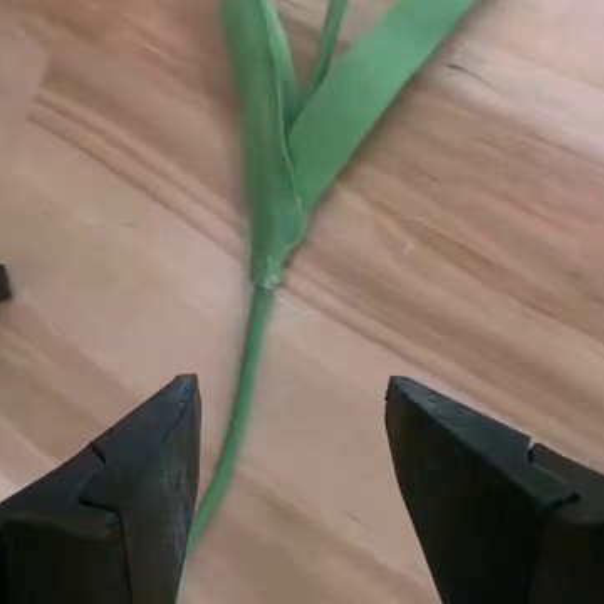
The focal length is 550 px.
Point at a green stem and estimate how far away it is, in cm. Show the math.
Pixel: (260, 307)
Opposite edges: (206, 527), (268, 287)
Size in the image = sqrt((268 - 206)^2 + (527 - 287)^2) = 248 px
Real size ≈ 7.2 cm
Depth = focal length * real size / size in the image = 550 * 7.2 / 248 = 16.0 cm
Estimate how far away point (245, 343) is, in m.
0.152
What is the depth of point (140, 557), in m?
0.066
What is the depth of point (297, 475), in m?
0.150
